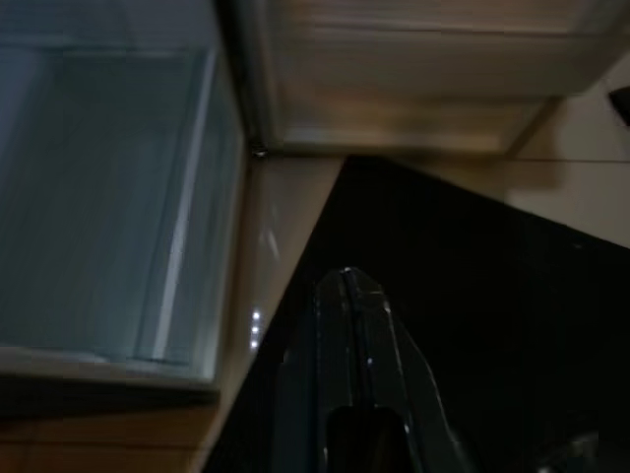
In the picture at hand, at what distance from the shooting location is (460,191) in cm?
80.2

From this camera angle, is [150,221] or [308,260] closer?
[150,221]

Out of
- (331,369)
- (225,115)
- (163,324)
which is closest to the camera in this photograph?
(331,369)

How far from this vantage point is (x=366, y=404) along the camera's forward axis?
64mm

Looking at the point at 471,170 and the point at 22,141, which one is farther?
the point at 471,170

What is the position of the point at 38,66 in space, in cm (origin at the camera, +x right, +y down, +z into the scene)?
(-36.6, -22.8, 52.0)

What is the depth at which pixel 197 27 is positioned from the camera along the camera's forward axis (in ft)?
1.688

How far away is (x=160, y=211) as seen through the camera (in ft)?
1.490

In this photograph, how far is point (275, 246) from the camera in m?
0.724

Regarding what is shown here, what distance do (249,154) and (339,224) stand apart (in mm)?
226

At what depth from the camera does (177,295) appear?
0.420 metres

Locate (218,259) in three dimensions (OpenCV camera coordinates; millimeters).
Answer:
(-149, 35, 614)

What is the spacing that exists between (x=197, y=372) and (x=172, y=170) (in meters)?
0.248

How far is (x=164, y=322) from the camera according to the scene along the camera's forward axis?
15.51 inches

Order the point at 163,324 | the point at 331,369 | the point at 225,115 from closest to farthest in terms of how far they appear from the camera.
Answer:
the point at 331,369 < the point at 163,324 < the point at 225,115

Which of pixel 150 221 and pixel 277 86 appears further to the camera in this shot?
pixel 277 86

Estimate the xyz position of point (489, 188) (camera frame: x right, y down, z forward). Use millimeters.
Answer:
(365, -100, 807)

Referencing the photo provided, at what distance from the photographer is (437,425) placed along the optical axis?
63 mm

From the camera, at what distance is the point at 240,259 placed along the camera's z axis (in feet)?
2.332

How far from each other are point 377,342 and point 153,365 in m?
0.333

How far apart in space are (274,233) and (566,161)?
0.645m

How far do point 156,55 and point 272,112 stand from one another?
8.00 inches

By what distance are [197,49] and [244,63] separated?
0.071 m
